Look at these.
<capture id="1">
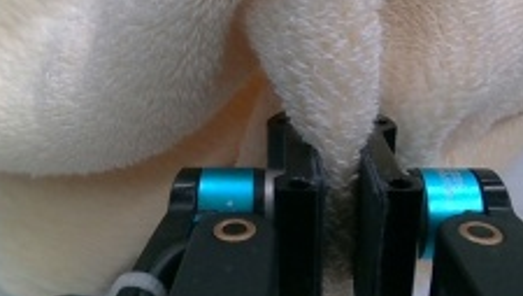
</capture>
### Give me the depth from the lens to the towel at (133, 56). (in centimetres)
9.8

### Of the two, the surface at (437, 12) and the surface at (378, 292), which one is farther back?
surface at (437, 12)

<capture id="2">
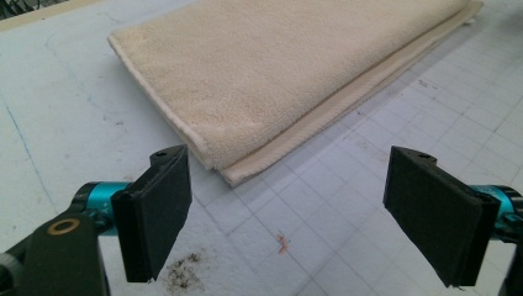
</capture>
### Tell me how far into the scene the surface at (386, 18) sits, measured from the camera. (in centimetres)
24.6

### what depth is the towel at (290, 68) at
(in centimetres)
20.3

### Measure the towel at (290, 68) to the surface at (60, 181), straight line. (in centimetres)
17.7

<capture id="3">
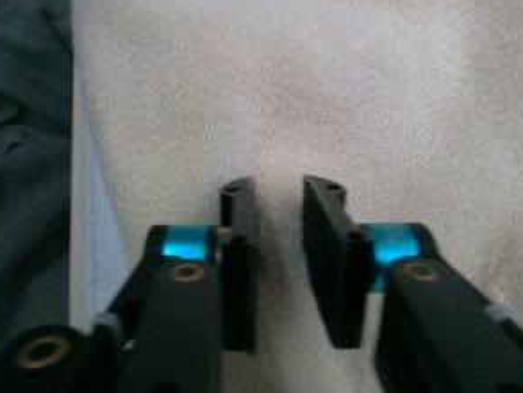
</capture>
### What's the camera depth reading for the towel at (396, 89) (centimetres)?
15.2

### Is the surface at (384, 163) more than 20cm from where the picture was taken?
no

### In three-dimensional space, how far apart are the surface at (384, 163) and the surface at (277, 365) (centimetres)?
7.6

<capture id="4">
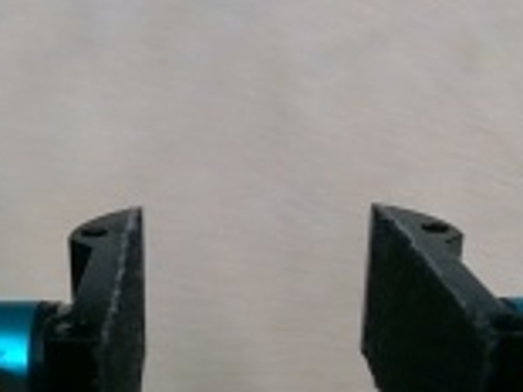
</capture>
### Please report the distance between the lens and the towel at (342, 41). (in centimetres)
26.4

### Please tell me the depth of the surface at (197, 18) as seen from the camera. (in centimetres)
27.1

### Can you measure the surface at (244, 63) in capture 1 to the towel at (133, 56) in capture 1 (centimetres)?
2.4

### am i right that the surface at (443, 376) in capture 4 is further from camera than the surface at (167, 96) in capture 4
no

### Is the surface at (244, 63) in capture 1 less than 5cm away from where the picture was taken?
no

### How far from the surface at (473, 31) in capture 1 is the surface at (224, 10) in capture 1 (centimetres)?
5.7

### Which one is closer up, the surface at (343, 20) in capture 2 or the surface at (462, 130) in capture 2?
surface at (462, 130) in capture 2

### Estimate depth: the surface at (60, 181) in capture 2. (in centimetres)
17.5

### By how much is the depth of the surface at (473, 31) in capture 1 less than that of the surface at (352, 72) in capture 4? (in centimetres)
14.6

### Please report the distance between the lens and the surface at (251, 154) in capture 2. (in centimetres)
17.6

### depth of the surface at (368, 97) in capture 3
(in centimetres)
14.8

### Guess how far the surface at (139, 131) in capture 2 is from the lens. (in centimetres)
20.1

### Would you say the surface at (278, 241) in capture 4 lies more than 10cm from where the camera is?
yes

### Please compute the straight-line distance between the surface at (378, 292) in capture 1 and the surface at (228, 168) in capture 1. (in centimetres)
3.2

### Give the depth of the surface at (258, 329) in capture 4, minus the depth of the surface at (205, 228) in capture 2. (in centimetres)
3.7

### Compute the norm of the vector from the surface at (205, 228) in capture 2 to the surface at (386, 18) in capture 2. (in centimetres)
24.2

